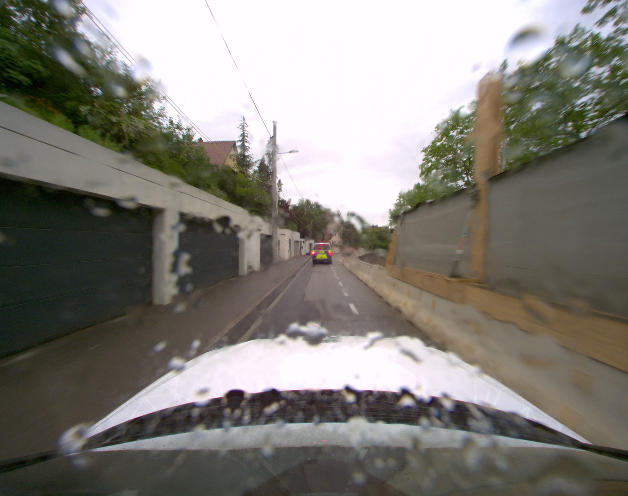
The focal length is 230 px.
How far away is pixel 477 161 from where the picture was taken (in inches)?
147

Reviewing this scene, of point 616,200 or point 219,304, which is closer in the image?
point 616,200

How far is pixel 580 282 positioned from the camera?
2.21 metres

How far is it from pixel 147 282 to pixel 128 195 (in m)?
2.02

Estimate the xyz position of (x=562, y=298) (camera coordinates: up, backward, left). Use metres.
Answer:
(-0.52, -2.39, -2.48)

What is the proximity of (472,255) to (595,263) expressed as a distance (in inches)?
65.2

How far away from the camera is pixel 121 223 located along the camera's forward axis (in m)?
4.64

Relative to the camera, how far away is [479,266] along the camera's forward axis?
3.63 meters

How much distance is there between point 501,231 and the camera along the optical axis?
3.20 metres

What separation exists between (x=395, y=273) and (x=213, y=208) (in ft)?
20.1

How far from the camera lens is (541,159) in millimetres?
2675

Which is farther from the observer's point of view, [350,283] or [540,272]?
[350,283]

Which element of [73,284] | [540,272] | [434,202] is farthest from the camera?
[434,202]

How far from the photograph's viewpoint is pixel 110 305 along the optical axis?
14.4 ft

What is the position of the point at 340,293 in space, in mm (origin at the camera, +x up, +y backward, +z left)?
(-1466, -7421, -703)

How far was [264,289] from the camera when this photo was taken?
8.05m

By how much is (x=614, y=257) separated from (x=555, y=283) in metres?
0.57

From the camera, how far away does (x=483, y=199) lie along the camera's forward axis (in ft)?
11.7

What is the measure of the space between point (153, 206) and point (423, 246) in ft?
20.9

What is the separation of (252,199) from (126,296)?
2597 cm

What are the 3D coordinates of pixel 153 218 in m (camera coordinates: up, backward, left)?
(0.66, -5.52, 3.88)

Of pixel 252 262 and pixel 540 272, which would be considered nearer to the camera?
pixel 540 272

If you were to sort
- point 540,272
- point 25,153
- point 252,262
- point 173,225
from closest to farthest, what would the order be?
point 540,272, point 25,153, point 173,225, point 252,262
